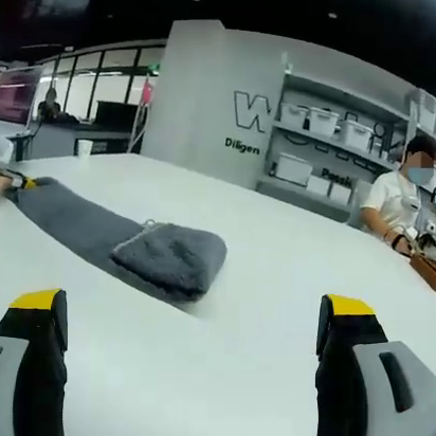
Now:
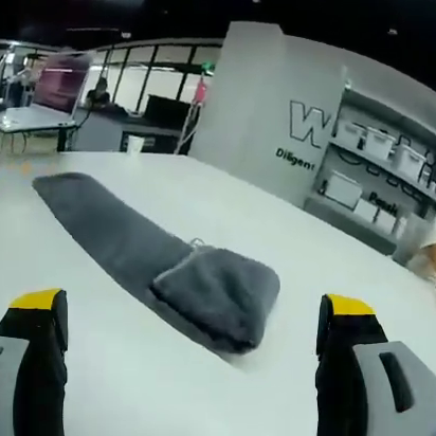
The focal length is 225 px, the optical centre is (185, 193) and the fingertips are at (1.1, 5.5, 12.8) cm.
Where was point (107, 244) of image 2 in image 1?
[72, 231]
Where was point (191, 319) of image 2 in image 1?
[147, 279]
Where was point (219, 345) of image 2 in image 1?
[174, 297]
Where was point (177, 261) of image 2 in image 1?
[132, 236]
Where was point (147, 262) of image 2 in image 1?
[108, 241]
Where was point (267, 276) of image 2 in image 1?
[208, 238]
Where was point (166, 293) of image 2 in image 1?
[124, 260]
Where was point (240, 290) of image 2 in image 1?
[187, 252]
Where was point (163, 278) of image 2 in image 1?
[120, 248]
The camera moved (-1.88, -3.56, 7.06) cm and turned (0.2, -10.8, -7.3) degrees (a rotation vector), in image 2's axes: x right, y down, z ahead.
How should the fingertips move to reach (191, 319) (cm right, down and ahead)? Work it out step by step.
Same point in image 1: (147, 279)
Lens distortion: too large to triangulate
Estimated depth ≈ 24.7 cm
Right of the camera ≈ 0.7 cm
Down from the camera ≈ 15.5 cm
Offset = (right, down, depth) − fingertips = (0.7, 15.5, 24.7) − (1.1, 5.5, 12.8) = (-0.4, 10.0, 11.9) cm
Would closing now pinch that exact spot? no
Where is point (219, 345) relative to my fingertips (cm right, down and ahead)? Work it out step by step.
Same point in image 1: (174, 297)
Lens distortion: too large to triangulate
Estimated depth ≈ 22.1 cm
Right of the camera ≈ 4.1 cm
Down from the camera ≈ 18.1 cm
Offset = (right, down, depth) − fingertips = (4.1, 18.1, 22.1) − (1.1, 5.5, 12.8) = (3.0, 12.6, 9.3) cm
Would closing now pinch that exact spot? no
